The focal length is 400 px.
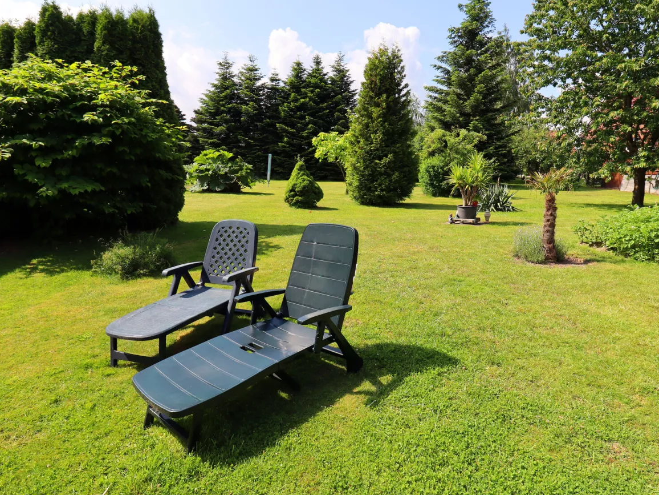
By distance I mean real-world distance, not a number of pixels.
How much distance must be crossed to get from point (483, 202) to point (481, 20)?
1581 cm

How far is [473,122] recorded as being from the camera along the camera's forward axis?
2294 centimetres

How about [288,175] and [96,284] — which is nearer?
[96,284]

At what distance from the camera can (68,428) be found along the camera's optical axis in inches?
113

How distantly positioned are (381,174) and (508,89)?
13.4 metres

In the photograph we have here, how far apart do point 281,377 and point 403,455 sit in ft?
3.79

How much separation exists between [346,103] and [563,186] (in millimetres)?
30395

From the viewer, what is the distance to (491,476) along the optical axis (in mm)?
2356

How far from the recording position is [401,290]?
220 inches

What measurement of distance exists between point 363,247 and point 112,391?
565cm

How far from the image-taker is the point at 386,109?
15521 millimetres

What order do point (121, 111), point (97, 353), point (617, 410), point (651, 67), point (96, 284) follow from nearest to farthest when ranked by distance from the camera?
point (617, 410) → point (97, 353) → point (96, 284) → point (121, 111) → point (651, 67)

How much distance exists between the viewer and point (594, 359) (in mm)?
3676

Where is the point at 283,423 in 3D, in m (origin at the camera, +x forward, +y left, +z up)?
(2.87, 0.33, -1.25)

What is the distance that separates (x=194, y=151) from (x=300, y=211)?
24485mm

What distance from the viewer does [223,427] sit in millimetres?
2815

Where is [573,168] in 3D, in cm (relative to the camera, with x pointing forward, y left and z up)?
(1753, -1106, 357)

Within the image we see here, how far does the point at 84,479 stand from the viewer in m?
2.42

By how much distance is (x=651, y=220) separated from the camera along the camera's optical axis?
7.31 metres

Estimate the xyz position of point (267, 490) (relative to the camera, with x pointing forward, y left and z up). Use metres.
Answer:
(2.31, 0.35, -1.39)

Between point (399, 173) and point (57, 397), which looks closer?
point (57, 397)

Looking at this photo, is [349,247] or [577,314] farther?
[577,314]

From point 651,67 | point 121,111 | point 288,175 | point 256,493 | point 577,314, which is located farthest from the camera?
point 288,175
